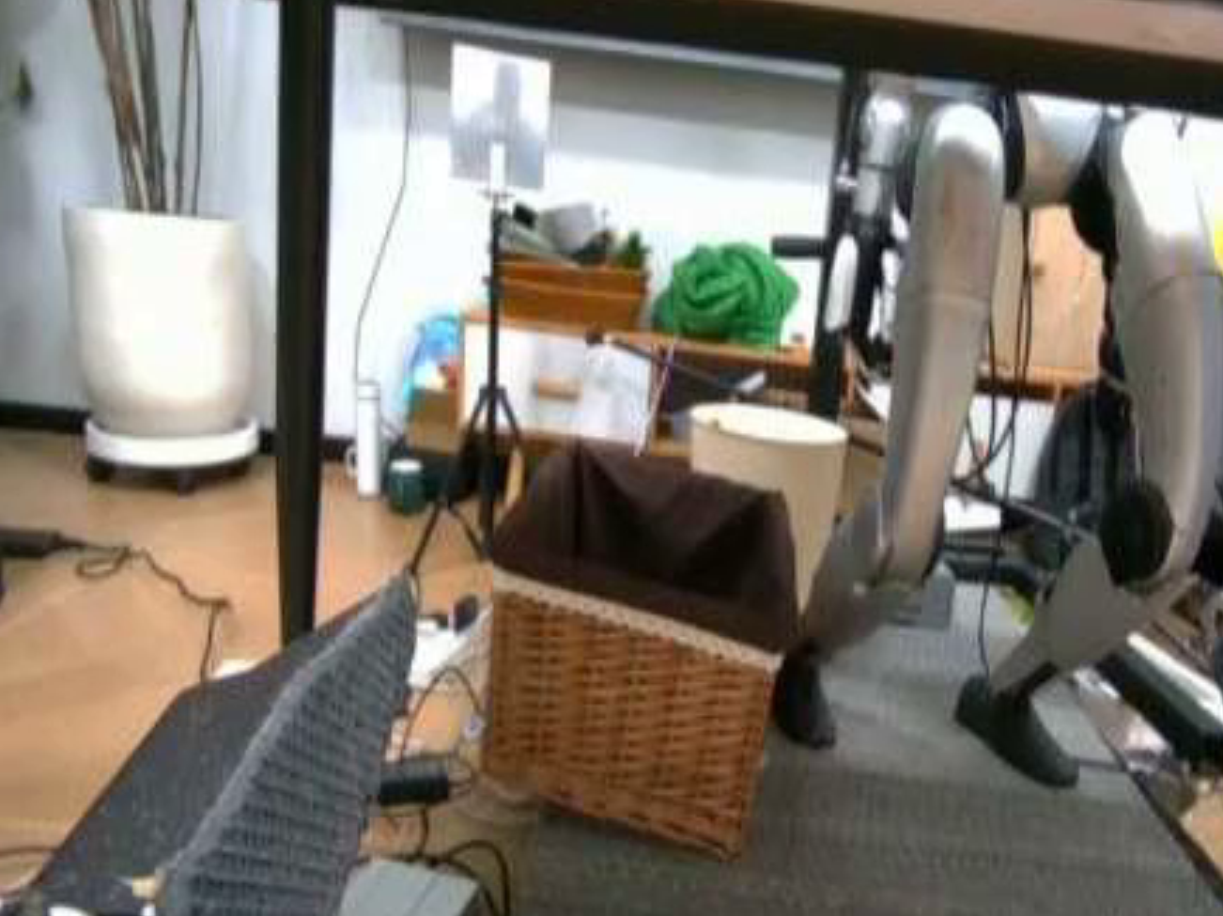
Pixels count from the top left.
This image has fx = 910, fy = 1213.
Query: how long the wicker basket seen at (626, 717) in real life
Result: 28.8cm
